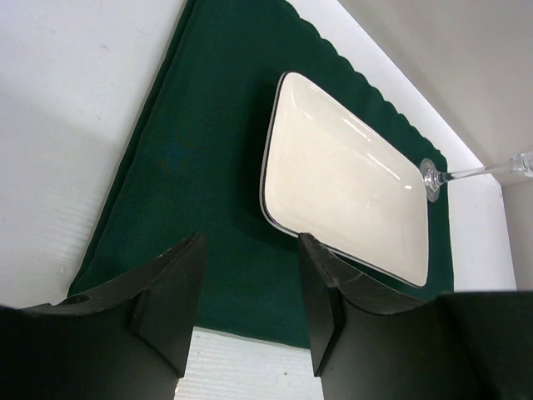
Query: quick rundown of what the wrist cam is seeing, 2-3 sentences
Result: A cream rectangular dish with a dark rim sits on a dark green cloth, which is spread over a white surface. A clear stemmed glass is at the right, partly cut off by the image edge. Two black gripper fingers show along the bottom.
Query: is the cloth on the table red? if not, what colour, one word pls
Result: Green
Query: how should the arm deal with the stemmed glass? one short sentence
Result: Grip it gently by the stem and move slowly, since it looks fragile and could tip.
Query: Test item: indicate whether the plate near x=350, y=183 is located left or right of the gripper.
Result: right
